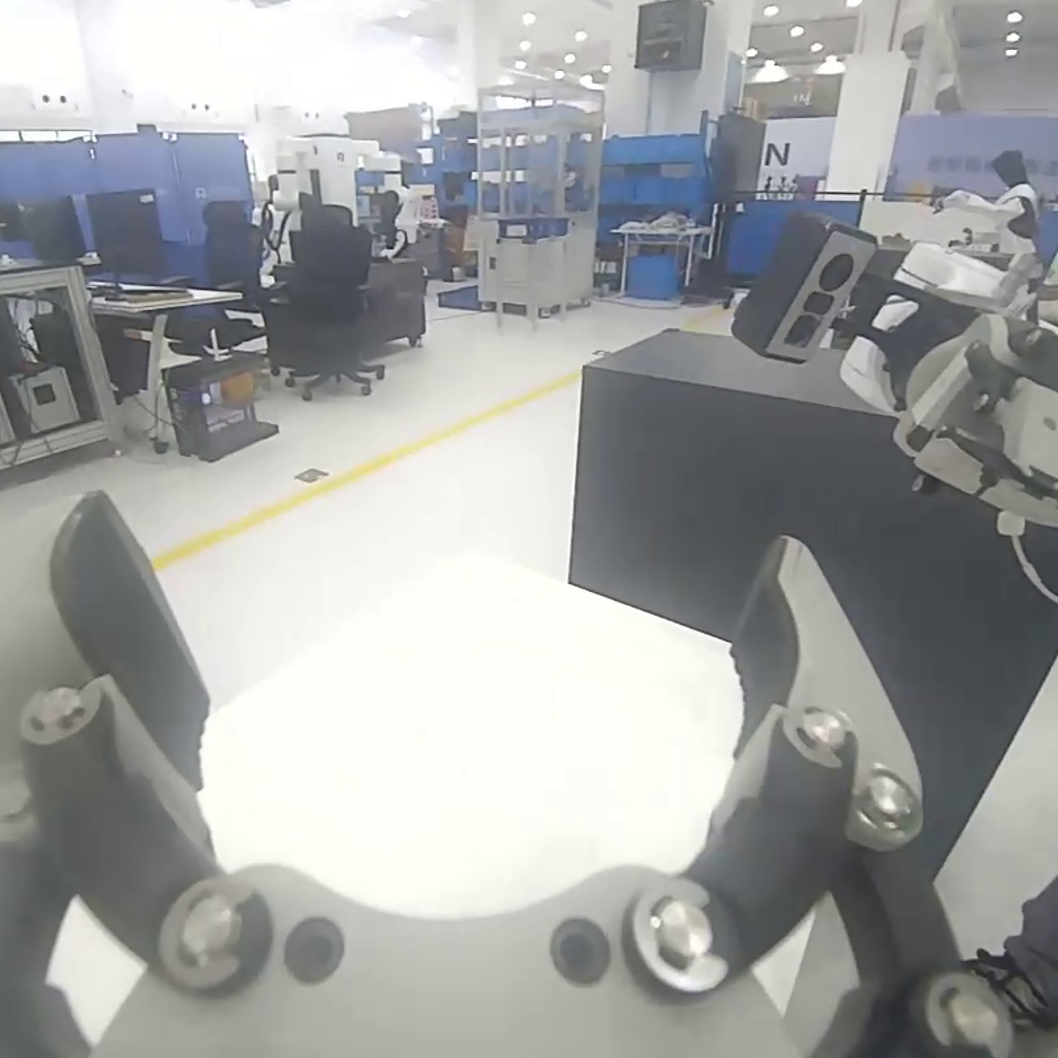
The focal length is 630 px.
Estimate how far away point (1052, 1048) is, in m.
0.88
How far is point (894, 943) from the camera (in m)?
0.07
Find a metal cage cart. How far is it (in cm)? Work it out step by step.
Pixel: (541, 142)
Edge pixels: (477, 206), (596, 206)
Size in pixels = 596 - 477 = 119 px
Physical size ≈ 110.6 cm
Distance = focal length · physical size / size in pixels = 630 · 110.6 / 119 = 585.5 cm
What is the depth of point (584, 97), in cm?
633.8
